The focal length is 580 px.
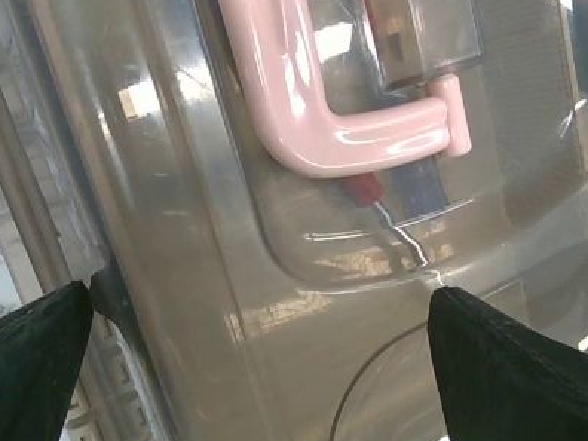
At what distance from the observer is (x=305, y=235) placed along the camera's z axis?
0.457 feet

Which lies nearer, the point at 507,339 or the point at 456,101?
the point at 507,339

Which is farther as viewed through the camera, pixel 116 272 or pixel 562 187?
pixel 562 187

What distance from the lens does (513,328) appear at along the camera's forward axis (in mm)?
109

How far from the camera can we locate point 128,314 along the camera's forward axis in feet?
0.419

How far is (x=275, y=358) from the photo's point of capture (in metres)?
0.140

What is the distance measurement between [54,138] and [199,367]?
5.9 centimetres

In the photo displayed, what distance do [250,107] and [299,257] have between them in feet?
0.124

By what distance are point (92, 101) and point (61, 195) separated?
0.99 inches

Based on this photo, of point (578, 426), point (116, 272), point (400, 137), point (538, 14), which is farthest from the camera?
point (538, 14)

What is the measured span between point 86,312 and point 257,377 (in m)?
0.046

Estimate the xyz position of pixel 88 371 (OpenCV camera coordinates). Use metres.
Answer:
(-0.053, 0.039, 0.148)

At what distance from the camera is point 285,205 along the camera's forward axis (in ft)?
0.444

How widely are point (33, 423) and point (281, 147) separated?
75 millimetres

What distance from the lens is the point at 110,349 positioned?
14.2cm

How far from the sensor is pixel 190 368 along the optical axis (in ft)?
0.428

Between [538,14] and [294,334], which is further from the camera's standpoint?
[538,14]

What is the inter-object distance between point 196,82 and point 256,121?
1.5 cm

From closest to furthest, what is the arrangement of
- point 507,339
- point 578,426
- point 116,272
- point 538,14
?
point 578,426 → point 507,339 → point 116,272 → point 538,14

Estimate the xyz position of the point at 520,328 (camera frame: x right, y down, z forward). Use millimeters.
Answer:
(43, 20, 109)

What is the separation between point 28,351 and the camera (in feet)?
0.367

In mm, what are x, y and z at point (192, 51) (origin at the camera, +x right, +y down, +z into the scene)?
(-21, -35, 121)

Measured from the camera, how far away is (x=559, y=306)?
18.1cm
